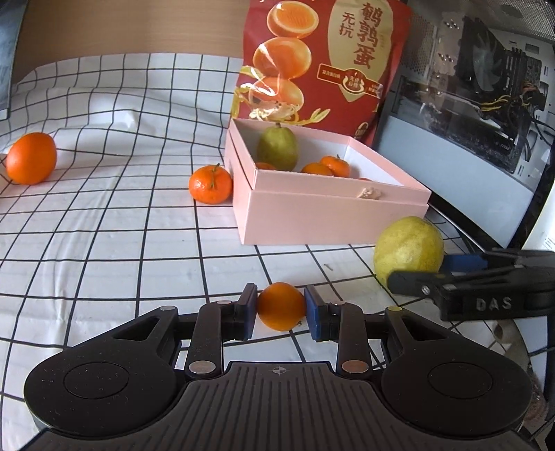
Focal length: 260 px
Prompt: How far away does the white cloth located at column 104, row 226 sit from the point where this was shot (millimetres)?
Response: 198mm

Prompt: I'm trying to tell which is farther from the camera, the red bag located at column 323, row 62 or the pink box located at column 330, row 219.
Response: the red bag

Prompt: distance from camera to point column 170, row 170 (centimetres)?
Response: 31.3cm

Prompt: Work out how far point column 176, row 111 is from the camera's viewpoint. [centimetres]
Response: 36.9cm

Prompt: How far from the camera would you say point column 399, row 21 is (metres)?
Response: 0.306m

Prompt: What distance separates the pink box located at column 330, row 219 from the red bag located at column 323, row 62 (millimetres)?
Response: 265mm

